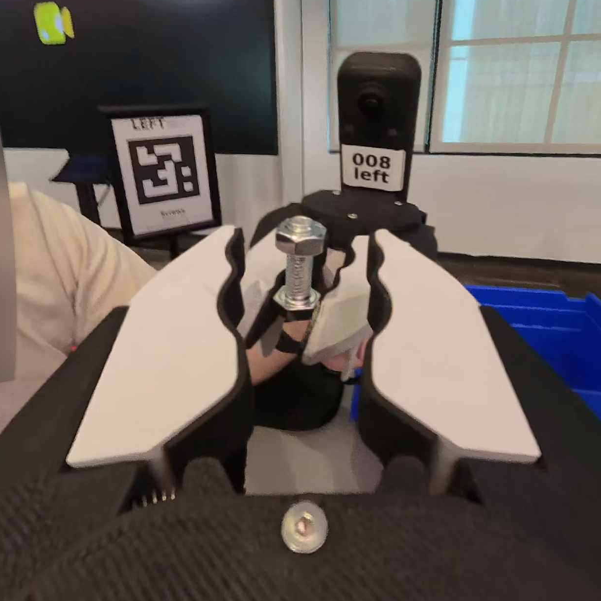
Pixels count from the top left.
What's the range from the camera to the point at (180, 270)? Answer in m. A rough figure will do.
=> It's 0.11 m away.
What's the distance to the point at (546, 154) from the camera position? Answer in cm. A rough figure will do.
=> I'd say 242 cm.
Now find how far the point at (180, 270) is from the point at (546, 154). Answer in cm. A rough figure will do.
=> Just about 299 cm.
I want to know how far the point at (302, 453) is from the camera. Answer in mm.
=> Depth: 433 mm.
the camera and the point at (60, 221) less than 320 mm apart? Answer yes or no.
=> No.
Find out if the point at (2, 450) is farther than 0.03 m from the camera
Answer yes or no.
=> Yes.
